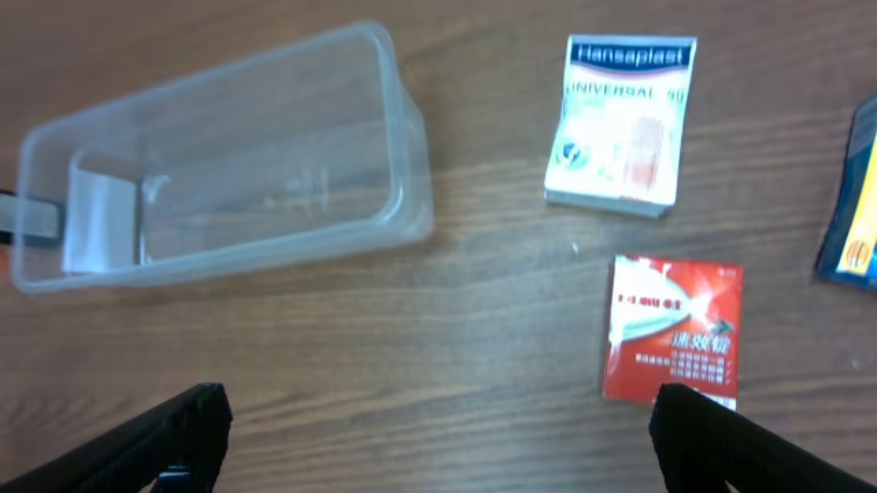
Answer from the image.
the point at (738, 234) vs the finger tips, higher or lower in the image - Higher
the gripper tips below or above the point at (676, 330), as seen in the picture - Below
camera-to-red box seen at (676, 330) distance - 258 mm
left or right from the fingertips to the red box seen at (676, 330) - Right
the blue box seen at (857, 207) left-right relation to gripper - Right
